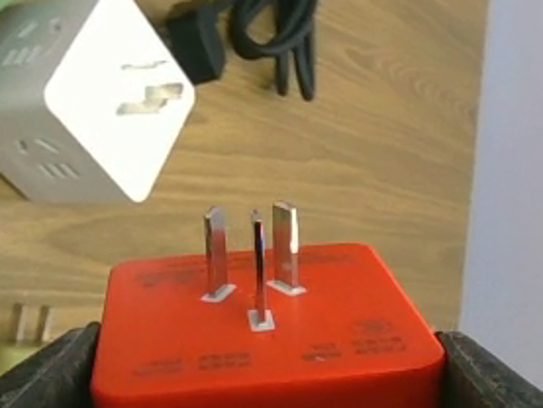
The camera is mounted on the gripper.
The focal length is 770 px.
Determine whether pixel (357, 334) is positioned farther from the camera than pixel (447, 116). no
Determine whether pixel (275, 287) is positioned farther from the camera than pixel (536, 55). no
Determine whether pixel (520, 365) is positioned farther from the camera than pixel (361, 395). yes
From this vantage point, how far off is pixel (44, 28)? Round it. 0.28 meters
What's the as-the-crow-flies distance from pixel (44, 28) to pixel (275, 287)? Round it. 0.17 meters
